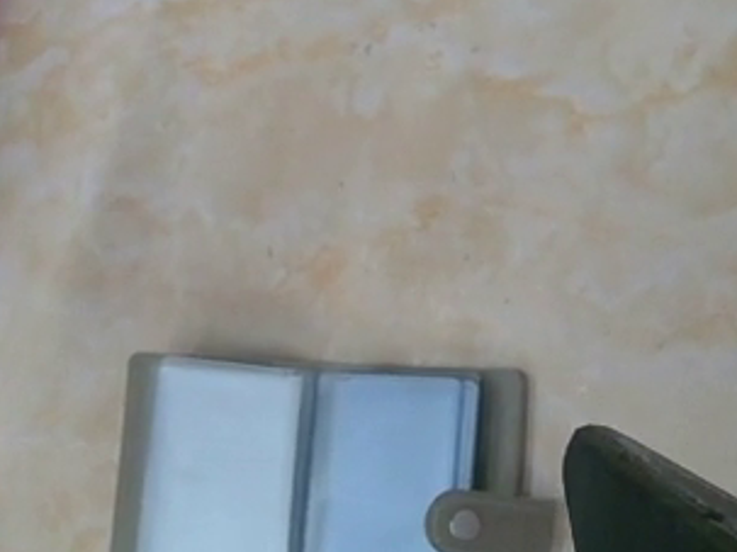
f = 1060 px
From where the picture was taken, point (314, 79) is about 0.426 m away.
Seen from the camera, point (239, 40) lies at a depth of 0.452 m.
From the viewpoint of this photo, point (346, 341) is 0.398 m away.
